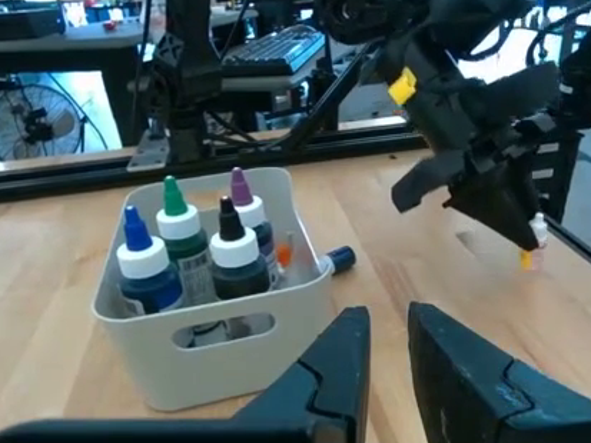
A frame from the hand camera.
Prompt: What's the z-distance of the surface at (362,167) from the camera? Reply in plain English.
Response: That's 634 millimetres.

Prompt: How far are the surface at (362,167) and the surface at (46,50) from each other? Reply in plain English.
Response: It's about 779 millimetres.

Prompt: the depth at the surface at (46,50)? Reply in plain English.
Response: Its depth is about 1028 millimetres.

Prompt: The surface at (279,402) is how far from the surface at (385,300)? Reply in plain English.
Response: They're about 321 millimetres apart.

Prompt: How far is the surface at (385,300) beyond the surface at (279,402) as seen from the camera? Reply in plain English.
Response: Roughly 309 millimetres farther from the camera.

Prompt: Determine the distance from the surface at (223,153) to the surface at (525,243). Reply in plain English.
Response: I'd say 453 millimetres.

